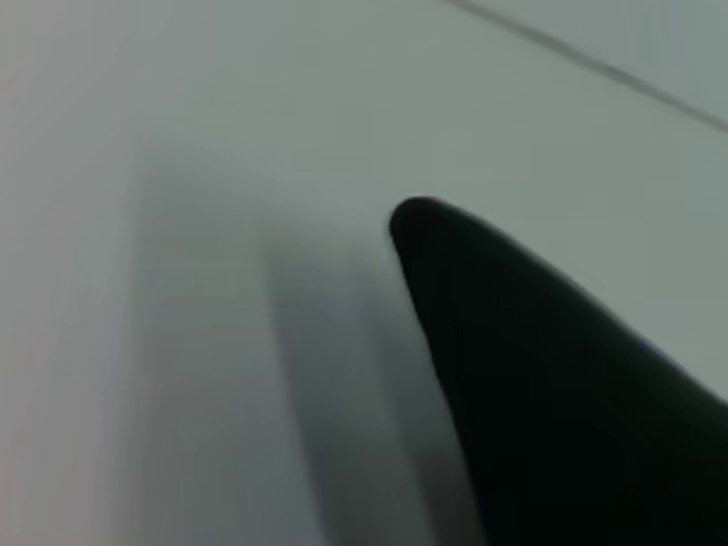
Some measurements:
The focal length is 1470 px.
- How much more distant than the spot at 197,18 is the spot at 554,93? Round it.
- 3 inches
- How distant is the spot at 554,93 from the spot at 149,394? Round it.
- 6 inches
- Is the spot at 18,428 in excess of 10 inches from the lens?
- no
